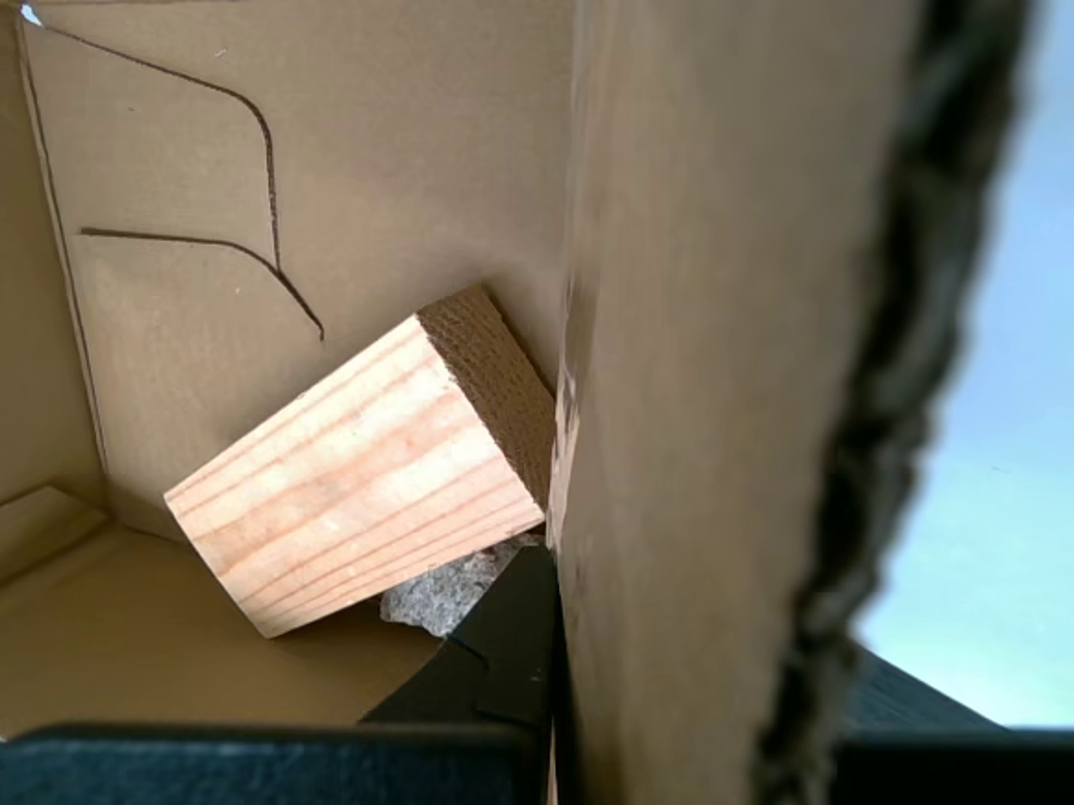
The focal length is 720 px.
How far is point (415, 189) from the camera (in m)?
0.198
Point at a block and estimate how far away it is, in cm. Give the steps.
Location: (410, 461)
Endpoints: (317, 385), (433, 567)
Span in pixels = sqrt((433 - 317)^2 + (567 - 385)^2) = 216 px
True span: about 5.8 cm
Depth = focal length * true span / span in pixels = 720 * 5.8 / 216 = 19.3 cm
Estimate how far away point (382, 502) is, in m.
0.191
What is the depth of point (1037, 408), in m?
0.162
